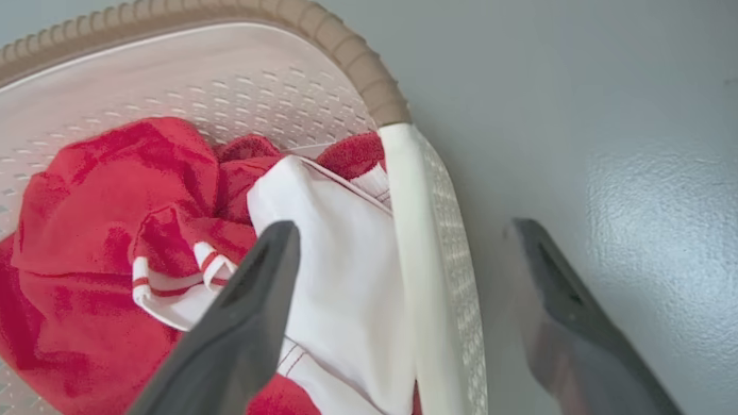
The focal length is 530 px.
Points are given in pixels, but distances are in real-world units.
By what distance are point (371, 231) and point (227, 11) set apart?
0.330 ft

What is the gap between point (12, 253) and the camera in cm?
25.1

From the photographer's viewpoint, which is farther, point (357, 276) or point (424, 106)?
point (424, 106)

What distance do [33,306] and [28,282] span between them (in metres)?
0.01

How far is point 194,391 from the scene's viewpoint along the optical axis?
0.239ft

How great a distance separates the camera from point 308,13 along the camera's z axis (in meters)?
0.14

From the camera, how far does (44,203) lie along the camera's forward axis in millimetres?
245

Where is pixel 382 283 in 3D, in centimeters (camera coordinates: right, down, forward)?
(0.6, 3.2, 21.7)

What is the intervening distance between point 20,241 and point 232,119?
118mm

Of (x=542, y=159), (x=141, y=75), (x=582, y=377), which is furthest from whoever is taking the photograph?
(x=542, y=159)

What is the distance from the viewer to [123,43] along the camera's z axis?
183mm

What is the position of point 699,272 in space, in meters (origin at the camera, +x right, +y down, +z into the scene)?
(0.141, 0.028, 0.218)

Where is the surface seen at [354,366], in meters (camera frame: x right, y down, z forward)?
(-0.006, 0.065, 0.215)

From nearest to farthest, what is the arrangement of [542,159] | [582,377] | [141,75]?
[582,377] < [141,75] < [542,159]

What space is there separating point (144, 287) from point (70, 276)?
54 millimetres

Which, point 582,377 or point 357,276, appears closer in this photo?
point 582,377

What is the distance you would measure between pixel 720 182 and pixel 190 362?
22.6 cm

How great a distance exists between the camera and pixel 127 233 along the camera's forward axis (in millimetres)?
229

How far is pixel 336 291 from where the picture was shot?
21.3 cm

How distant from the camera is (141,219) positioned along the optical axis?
0.737ft

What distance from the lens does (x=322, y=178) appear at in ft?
0.71

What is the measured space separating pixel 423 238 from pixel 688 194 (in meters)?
0.16
